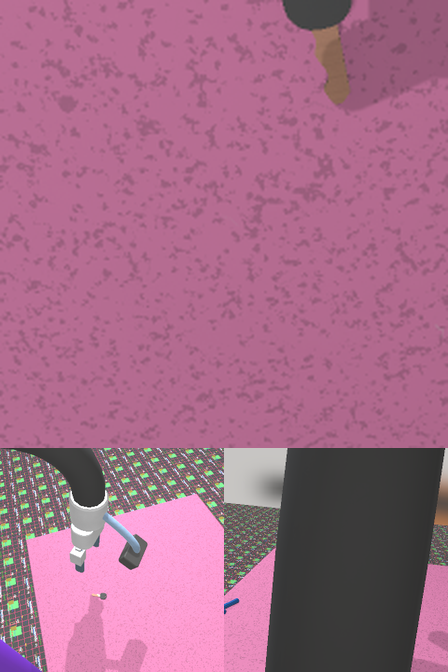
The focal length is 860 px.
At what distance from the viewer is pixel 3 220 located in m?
0.290

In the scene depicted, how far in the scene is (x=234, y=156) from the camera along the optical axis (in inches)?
10.56

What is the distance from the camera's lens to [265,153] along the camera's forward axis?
0.267m

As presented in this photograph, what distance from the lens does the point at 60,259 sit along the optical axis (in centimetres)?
29.7

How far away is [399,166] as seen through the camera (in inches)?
10.39
